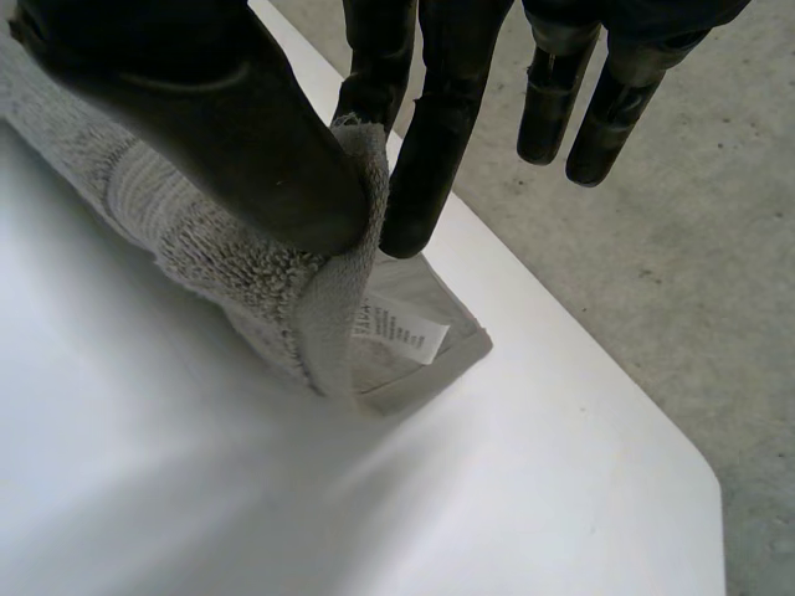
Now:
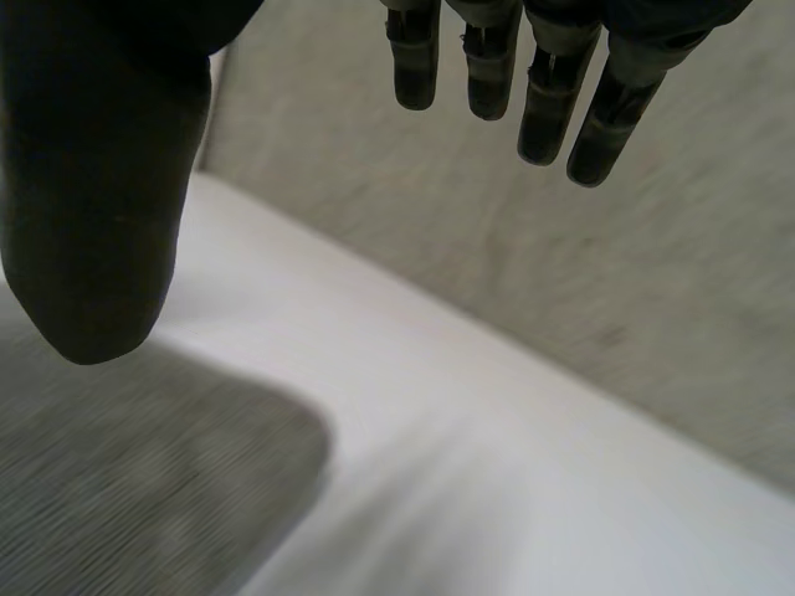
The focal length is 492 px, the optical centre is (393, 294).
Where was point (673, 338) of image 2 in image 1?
[566, 198]
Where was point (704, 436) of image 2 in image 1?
[561, 287]
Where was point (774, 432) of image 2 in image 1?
[613, 294]
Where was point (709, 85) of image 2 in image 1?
out of view
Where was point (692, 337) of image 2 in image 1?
[580, 200]
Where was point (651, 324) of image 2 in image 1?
[552, 182]
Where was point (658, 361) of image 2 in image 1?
[547, 216]
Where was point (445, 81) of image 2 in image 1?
out of view
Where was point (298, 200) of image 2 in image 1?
out of view
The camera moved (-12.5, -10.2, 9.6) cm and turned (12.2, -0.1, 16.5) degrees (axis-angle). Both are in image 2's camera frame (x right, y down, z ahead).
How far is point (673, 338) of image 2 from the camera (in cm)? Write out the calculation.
Same point in image 1: (566, 198)
Lens distortion: small
Without the rotation = (566, 198) rotated by (-12.2, 0.1, -16.5) degrees = (543, 259)
Shift in x = 543 − 673 = -130 px
Pixels from centre = 543 − 393 = 150 px
Depth = (focal length × move right − pixels from centre × move ahead) ÷ shift = (492 × (-12.5) − 150 × 9.6) ÷ (-130) = (-6150 − 1440) ÷ (-130) = -7590 ÷ (-130) = 58.4 cm
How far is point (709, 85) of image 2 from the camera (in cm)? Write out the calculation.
Same point in image 1: out of view, so can't triangulate
Depth by eye ≈ 53.0 cm
